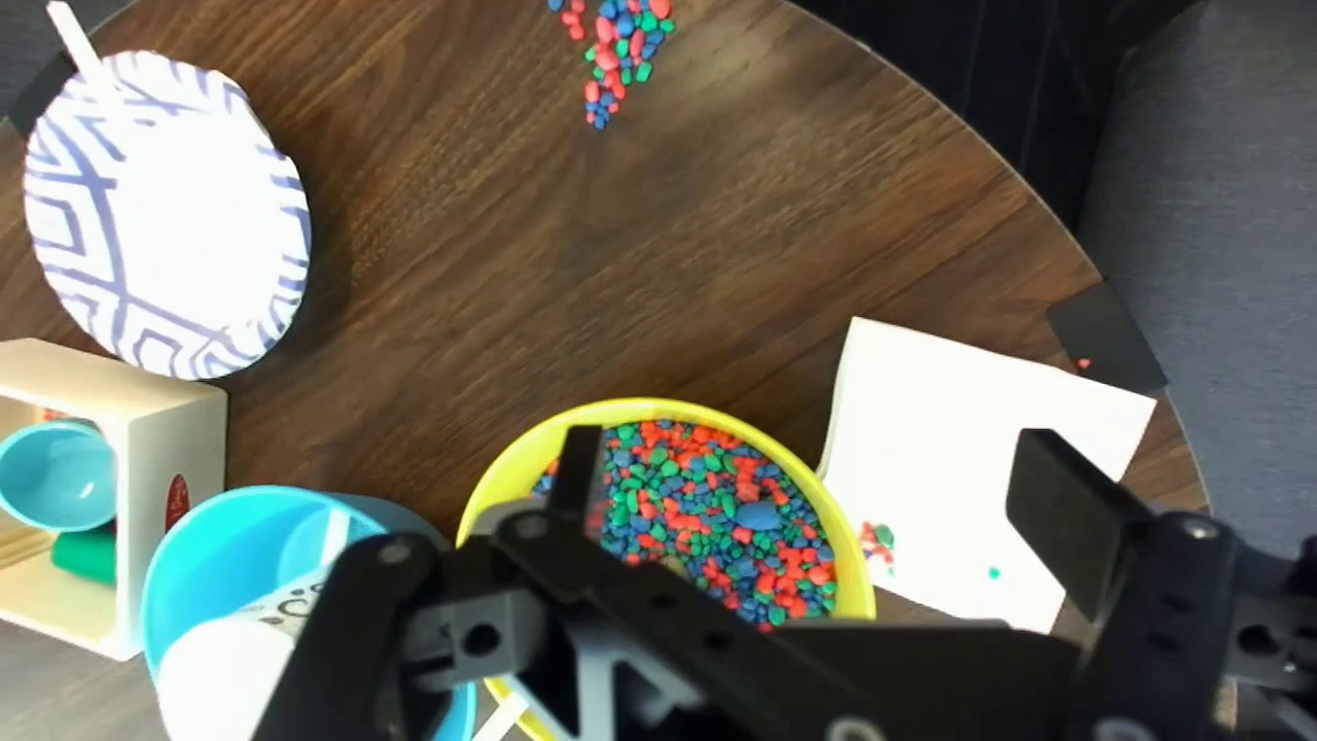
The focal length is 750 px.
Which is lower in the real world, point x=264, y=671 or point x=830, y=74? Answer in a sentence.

The one that's lower is point x=830, y=74.

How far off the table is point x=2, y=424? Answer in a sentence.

Relative to the table, the height of point x=2, y=424 is 2.0 centimetres.

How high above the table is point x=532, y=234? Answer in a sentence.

Relative to the table, the height of point x=532, y=234 is 0.0 centimetres.

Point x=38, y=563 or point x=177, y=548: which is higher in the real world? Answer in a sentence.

The one that's higher is point x=177, y=548.

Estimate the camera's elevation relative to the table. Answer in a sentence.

The camera is 33.8 centimetres above the table.

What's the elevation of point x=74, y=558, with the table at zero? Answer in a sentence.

Point x=74, y=558 is 3.2 centimetres above the table.

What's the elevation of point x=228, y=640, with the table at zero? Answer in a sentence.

Measured up from the table, point x=228, y=640 is at 12.2 centimetres.

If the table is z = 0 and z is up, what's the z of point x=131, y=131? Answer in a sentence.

Relative to the table, the height of point x=131, y=131 is 1.7 centimetres.

